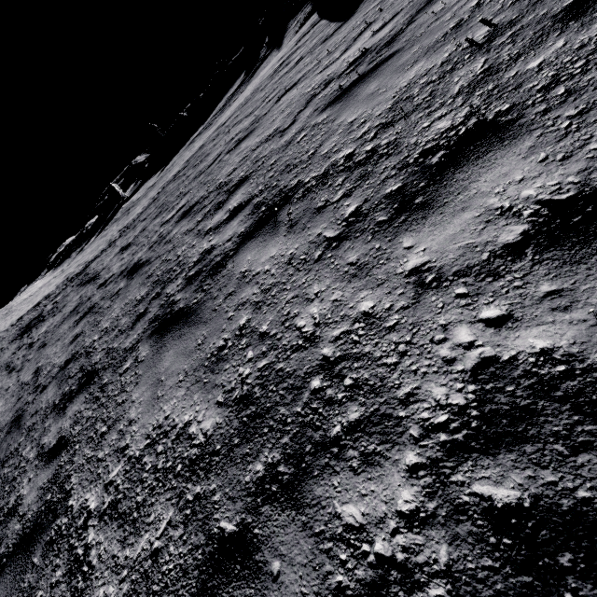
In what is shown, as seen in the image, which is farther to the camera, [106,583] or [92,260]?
[92,260]

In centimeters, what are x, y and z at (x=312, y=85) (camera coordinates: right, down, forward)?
(27, -432, 605)

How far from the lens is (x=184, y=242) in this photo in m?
5.62

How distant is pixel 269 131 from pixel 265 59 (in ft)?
71.5

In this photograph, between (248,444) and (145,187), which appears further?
(145,187)

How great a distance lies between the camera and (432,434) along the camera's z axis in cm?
119

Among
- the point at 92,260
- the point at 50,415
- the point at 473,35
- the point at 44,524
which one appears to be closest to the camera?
the point at 473,35

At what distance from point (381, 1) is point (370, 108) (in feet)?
17.8

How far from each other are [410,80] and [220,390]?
141 inches

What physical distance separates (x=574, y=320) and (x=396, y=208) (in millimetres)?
1288

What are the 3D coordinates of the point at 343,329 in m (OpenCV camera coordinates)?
(0.27, 0.19, 1.80)

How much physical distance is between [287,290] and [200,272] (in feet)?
6.88

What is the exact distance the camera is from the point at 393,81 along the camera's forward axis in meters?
3.43

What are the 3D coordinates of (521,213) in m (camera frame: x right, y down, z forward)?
(1.10, -0.42, 1.47)

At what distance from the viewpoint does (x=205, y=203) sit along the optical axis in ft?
20.5

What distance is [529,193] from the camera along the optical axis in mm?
1504

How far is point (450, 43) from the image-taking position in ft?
9.94

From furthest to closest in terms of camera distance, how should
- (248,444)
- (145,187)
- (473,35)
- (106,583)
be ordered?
(145,187), (473,35), (106,583), (248,444)

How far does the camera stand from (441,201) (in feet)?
6.15

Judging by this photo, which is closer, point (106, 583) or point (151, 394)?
point (106, 583)

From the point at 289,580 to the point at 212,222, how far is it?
15.8 feet

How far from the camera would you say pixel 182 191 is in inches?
376

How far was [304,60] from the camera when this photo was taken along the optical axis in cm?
876
